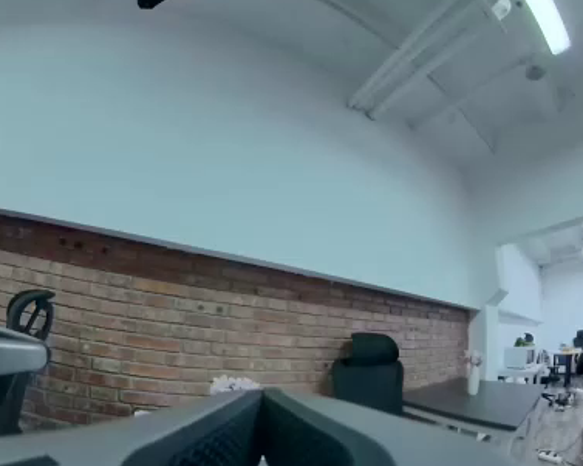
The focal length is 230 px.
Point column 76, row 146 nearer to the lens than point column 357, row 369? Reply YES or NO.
YES
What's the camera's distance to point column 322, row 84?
about 68.3 in
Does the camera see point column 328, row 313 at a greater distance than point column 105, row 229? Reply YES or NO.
YES
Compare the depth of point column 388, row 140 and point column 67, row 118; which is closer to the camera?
point column 67, row 118
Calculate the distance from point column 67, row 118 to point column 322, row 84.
about 66.5 in
